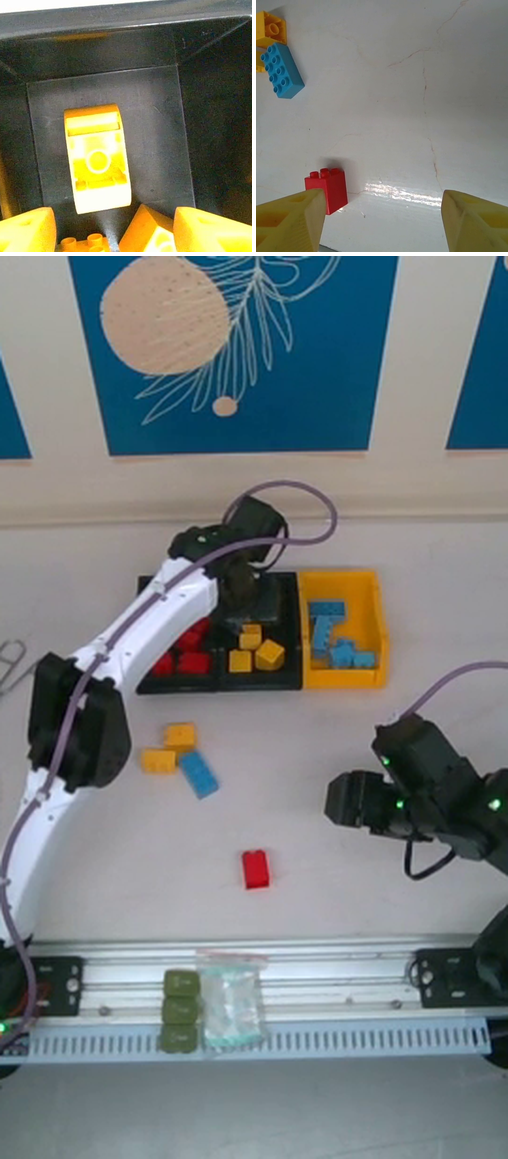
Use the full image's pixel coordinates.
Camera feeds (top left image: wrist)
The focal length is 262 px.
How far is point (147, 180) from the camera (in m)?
0.170
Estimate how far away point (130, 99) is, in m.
0.168
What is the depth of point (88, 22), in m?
0.092
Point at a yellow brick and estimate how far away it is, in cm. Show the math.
Position in the image: (96, 164)
Opposite edges: (91, 107), (104, 210)
Apparent span = sqrt((104 - 91)**2 + (210 - 107)**2) = 104 px
Actual span ~ 5.8 cm
Distance = focal length * actual span / apparent span = 262 * 5.8 / 104 = 14.6 cm
